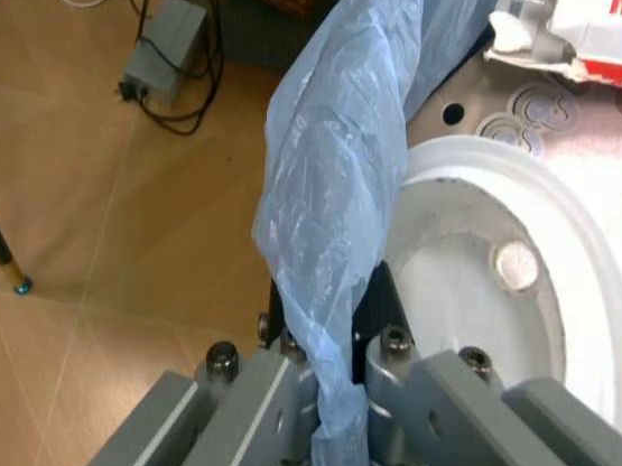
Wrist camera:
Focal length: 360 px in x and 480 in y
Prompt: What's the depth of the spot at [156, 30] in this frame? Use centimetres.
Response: That's 97.3 cm.

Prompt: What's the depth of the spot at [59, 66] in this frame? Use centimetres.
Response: That's 95.4 cm.

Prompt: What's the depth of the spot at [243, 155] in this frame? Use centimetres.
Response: That's 96.6 cm.

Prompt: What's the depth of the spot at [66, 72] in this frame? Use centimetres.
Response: That's 95.3 cm.

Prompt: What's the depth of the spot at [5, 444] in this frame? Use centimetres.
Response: That's 66.1 cm.

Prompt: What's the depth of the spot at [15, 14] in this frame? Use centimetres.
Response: That's 98.4 cm.

